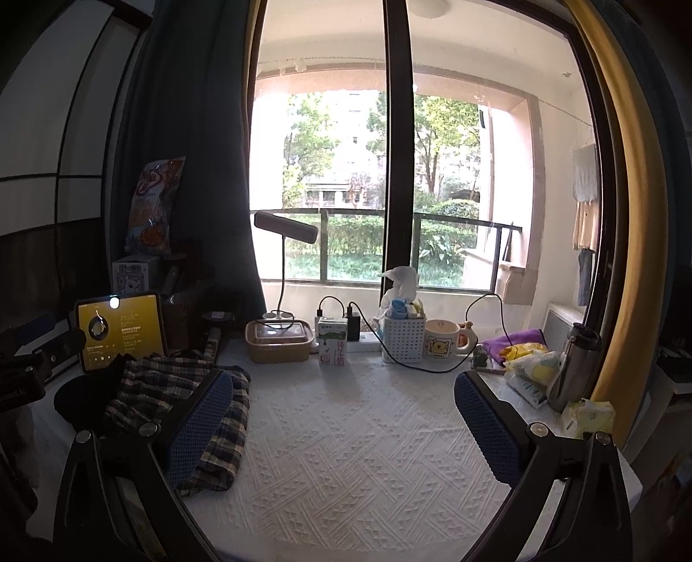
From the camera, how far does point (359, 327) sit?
67.1 centimetres

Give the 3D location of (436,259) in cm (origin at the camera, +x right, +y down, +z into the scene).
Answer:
(76.2, -30.9, 210.8)

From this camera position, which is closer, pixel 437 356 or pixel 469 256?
pixel 437 356

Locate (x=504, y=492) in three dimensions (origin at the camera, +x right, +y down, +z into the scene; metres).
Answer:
(0.219, 0.267, 0.240)

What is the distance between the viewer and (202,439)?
0.078m

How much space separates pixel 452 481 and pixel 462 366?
0.338m

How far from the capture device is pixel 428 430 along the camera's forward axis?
38.3cm

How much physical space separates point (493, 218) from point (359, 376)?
197.2 cm

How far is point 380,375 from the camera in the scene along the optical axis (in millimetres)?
560

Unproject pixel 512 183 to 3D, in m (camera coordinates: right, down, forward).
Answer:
(1.400, -0.949, 1.751)

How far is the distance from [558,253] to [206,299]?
2274 millimetres

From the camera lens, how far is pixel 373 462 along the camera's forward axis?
12.93 inches

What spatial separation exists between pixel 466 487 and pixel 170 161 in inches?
39.56

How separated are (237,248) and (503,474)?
2.138 feet

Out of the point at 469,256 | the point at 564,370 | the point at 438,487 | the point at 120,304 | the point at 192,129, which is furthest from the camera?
the point at 469,256

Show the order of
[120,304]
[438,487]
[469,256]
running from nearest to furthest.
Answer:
1. [438,487]
2. [120,304]
3. [469,256]

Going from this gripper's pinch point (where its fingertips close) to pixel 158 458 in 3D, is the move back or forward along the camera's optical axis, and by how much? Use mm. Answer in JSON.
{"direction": "back", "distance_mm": 73}

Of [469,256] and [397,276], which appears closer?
[397,276]

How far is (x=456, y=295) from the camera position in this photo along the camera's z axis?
206.3 cm

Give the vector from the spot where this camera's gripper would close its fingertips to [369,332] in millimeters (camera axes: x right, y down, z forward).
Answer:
(64, 59, 579)

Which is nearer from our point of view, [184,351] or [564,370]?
[564,370]

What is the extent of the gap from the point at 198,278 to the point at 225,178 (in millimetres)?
280

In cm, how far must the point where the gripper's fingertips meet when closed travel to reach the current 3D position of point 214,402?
6.6

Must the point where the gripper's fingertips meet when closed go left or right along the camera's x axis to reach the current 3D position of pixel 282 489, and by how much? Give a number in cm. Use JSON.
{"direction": "left", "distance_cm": 8.1}

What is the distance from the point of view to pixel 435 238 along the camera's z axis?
2.046 metres

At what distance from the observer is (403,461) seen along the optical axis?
1.063 feet

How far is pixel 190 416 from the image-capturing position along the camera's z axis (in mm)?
74
